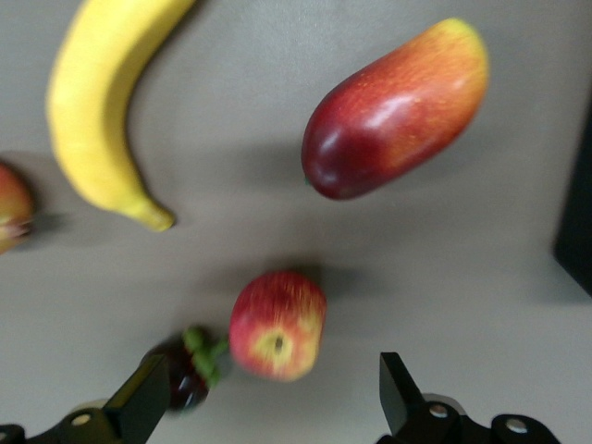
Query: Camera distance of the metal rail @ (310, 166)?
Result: No metal rail in view, so I can't say.
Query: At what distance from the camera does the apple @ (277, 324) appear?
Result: 23.2cm
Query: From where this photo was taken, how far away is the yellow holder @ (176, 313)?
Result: This photo doesn't show any yellow holder.
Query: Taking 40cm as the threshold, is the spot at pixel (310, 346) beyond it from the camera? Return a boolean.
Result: False
